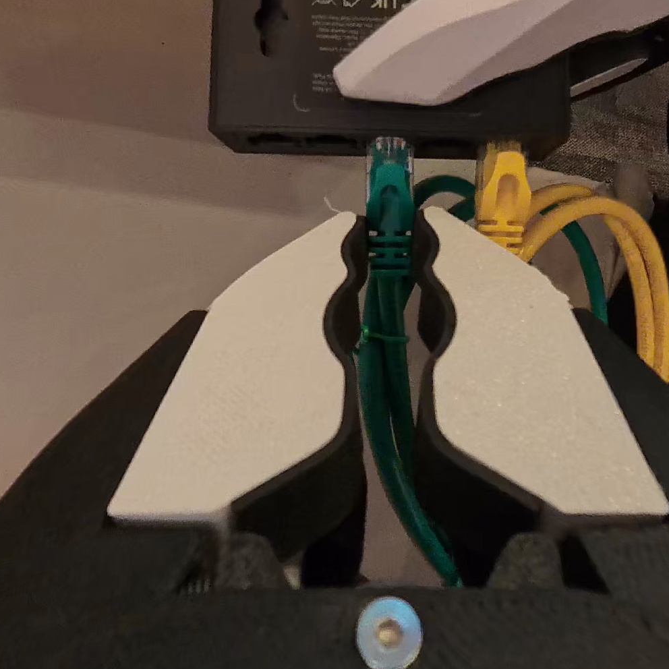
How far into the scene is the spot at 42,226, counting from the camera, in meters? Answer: ~0.290 meters.
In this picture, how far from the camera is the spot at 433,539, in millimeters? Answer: ~152 millimeters.
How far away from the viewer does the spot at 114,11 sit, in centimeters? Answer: ~28.8 centimeters.
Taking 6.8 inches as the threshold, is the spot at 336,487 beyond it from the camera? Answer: No.
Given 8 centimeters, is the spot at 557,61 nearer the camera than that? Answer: No.
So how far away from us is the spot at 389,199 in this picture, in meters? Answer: ~0.125 meters.
